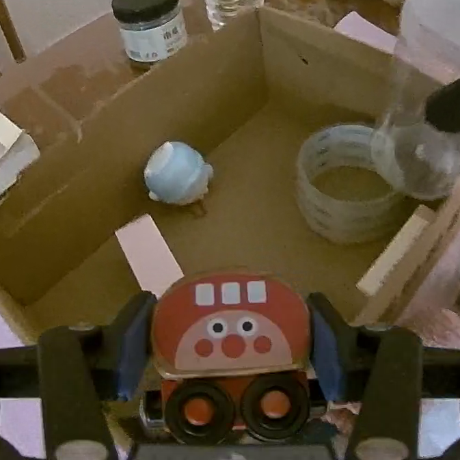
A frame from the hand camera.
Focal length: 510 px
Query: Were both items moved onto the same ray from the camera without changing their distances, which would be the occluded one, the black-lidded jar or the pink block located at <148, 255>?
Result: The black-lidded jar.
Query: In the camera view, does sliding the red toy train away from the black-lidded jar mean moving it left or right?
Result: Right.
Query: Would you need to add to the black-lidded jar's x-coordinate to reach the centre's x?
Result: Yes.
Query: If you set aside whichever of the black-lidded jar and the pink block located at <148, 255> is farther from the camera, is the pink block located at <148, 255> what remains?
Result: Yes.
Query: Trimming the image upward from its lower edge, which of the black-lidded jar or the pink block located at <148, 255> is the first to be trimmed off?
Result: The pink block.
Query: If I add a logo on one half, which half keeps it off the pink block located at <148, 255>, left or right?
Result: Right.
